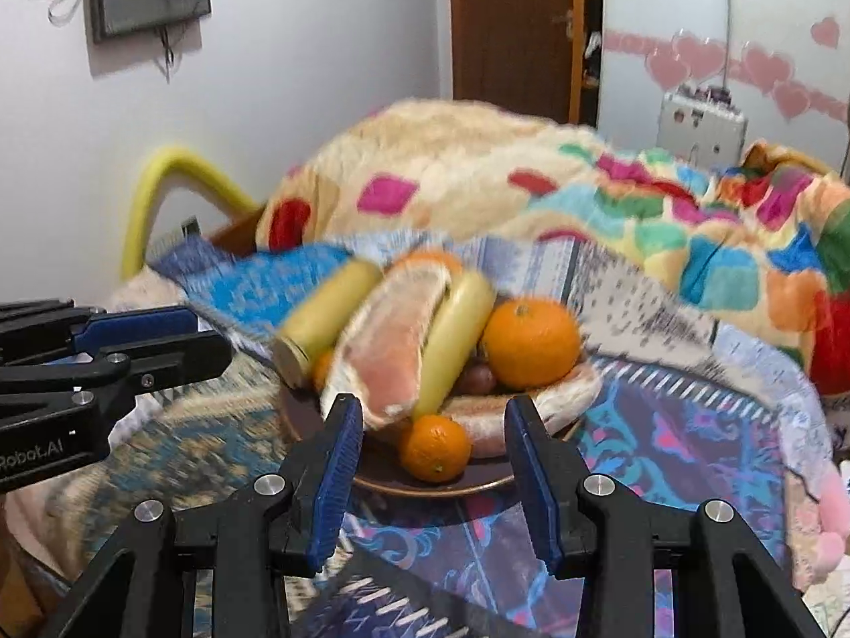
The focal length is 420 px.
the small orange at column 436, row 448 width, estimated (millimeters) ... 33
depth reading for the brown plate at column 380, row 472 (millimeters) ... 197
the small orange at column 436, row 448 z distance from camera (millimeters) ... 182
